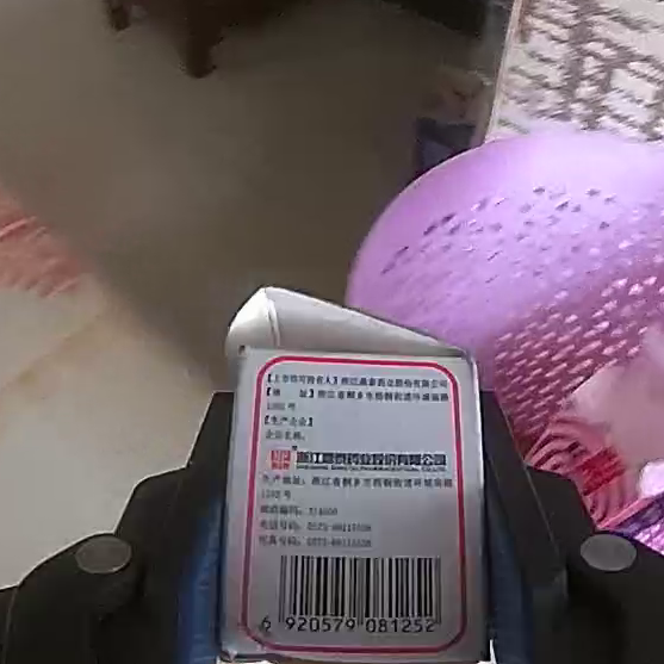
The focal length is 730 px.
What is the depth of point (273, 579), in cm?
8.4
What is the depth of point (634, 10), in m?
0.46
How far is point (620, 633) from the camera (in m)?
0.06
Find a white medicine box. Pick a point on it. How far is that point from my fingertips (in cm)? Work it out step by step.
Where the fingertips would meet: pixel (356, 415), depth ≈ 13.1 cm
White medicine box: pixel (357, 504), depth ≈ 9.0 cm
Ahead = object depth - fingertip depth = 9.0 - 13.1 = -4.1 cm
Right of the fingertips ≈ 0.0 cm
Down from the fingertips ≈ 0.1 cm
Distance = √(ahead² + right² + down²) = √((-4.1)² + 0.0² + 0.1²) = 4.1 cm
